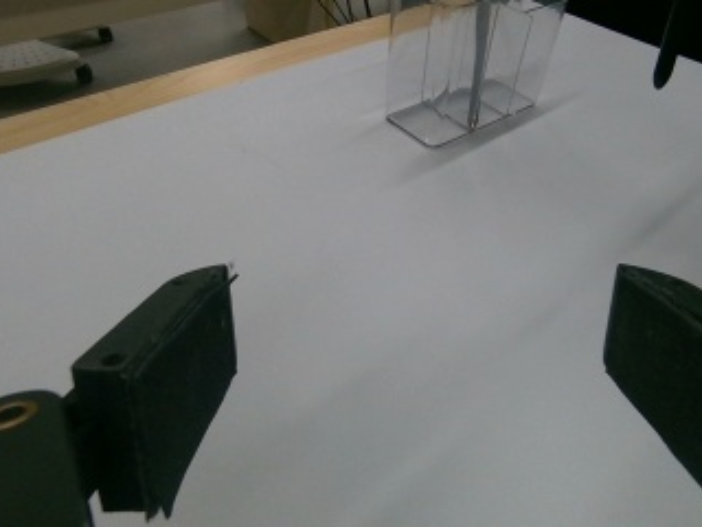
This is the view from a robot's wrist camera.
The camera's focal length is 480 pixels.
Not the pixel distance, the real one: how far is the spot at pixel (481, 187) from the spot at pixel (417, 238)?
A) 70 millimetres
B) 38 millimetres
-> A
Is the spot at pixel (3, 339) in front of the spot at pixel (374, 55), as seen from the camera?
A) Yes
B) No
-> A
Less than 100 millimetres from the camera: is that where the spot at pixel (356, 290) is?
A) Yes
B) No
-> B
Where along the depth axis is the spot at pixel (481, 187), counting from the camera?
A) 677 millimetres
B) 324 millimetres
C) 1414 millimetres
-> B
